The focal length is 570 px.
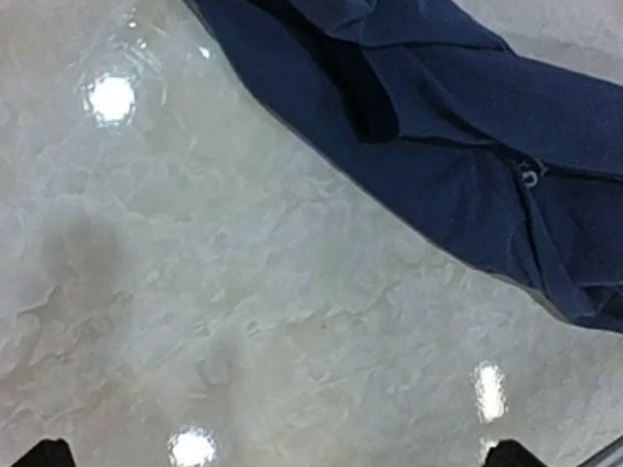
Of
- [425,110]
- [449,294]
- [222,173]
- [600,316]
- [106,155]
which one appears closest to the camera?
[106,155]

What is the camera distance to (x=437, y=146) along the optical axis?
1.085 ft

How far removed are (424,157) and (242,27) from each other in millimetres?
128

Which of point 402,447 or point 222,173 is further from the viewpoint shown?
point 402,447

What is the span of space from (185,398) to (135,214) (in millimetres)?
106

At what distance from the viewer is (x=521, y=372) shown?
1.277 ft

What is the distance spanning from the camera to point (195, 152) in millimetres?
291

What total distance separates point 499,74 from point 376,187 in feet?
0.334

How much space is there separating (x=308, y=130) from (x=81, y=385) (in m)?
0.184

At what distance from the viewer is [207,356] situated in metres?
0.305

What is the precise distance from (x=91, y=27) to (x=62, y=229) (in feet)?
0.344

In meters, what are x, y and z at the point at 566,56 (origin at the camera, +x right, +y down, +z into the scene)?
(0.190, -0.127, 0.380)

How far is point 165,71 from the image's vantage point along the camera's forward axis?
28.1 centimetres

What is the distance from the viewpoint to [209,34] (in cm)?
28.7

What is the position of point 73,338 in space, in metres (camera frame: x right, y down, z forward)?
(-0.123, 0.057, 0.278)

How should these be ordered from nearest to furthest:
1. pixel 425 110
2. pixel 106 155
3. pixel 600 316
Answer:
pixel 106 155, pixel 425 110, pixel 600 316

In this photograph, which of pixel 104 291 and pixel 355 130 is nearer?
pixel 104 291

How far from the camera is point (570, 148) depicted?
33.5 cm

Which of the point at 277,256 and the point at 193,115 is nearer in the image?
the point at 193,115

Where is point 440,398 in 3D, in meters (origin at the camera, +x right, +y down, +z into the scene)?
(0.086, 0.111, 0.365)

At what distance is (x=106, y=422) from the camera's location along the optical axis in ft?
0.946

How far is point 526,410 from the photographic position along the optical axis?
396mm

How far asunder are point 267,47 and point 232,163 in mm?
65
